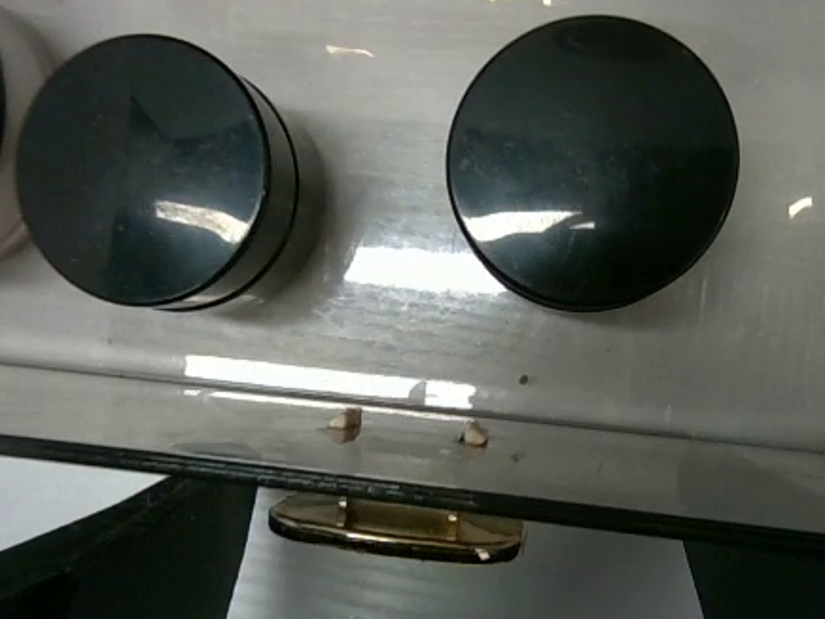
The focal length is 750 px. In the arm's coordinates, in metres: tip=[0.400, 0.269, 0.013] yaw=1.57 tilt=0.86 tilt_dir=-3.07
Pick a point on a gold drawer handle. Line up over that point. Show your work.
Gold drawer handle: at (415, 532)
Spot straight below the gripper: (460, 468)
Offset right in the picture: about -0.004 m
Offset up in the picture: about -0.005 m
Picture right, in the arm's axes = (cos(yaw), sin(yaw)) = (cos(1.57), sin(1.57)) = (0.001, 1.000)
Picture up, in the arm's axes = (-sin(yaw), cos(yaw)) = (-1.000, 0.001)
Move = offset right * picture right + offset up * picture up = -0.004 * (0.001, 1.000) + (-0.005) * (-1.000, 0.001) = (0.005, -0.004) m
New position = tip + move = (0.400, 0.269) + (0.005, -0.004) = (0.405, 0.265) m
Length of the move = sqrt(0.005^2 + (-0.004)^2) = 0.006 m
Lined up before moving (within 0.02 m)? 0.006 < 0.02, so yes
